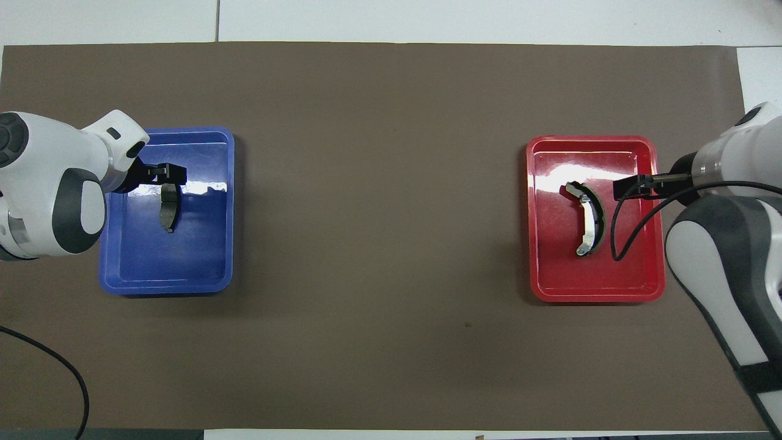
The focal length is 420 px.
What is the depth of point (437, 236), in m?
0.85
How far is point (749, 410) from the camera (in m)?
0.81
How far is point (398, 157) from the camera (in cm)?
87.8
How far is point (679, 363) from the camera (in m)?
0.82
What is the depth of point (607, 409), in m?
0.81
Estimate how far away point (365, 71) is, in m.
0.89
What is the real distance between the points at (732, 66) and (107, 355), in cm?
141.8
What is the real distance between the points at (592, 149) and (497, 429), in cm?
59.4
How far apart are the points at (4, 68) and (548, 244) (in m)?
1.22
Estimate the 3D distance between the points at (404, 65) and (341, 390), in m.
0.68
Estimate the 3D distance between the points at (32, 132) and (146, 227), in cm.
39.6
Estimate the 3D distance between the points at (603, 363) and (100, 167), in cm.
92.6
